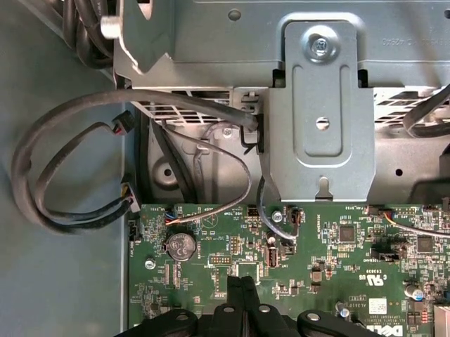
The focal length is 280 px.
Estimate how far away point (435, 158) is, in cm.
22.1
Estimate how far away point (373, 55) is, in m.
0.128
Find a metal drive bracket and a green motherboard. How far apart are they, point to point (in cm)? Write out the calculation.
Metal drive bracket: pixel (319, 130), depth ≈ 12.6 cm
Green motherboard: pixel (349, 258), depth ≈ 20.6 cm
Gap across the image ≈ 9.7 cm
Depth gap = 20.6 − 12.6 = 8.0 cm
Straight-line distance = √(gap across the image² + depth gap²) = √(9.7² + 8.0²) = 12.6 cm
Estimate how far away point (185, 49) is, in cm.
12.9
